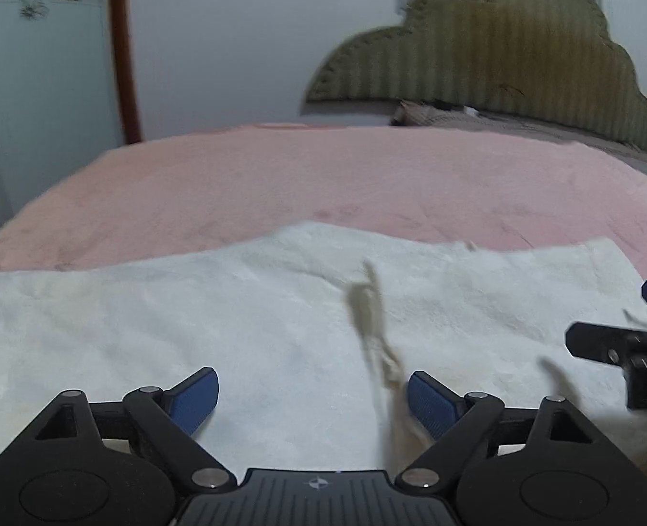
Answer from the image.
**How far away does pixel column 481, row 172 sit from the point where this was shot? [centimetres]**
50.4 cm.

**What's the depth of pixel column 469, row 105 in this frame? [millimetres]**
1411 mm.

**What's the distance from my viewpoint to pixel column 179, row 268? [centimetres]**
26.1 cm.

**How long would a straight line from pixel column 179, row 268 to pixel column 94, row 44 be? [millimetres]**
1441 mm.

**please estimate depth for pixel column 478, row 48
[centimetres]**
126.8 cm.

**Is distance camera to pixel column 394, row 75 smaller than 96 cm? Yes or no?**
No.

